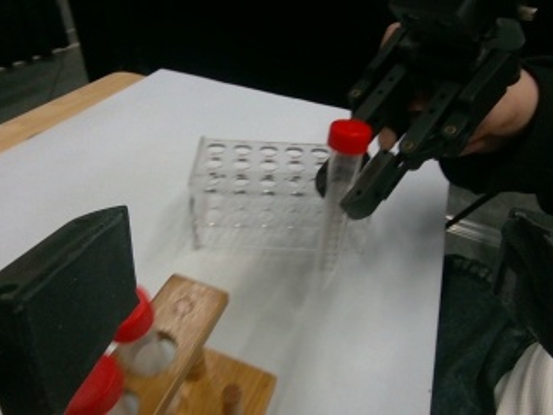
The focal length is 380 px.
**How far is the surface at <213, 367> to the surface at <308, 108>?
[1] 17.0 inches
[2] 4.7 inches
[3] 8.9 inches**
1

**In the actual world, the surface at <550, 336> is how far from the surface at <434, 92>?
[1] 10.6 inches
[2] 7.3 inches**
2

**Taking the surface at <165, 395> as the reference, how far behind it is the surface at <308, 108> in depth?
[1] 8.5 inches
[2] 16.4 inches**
2

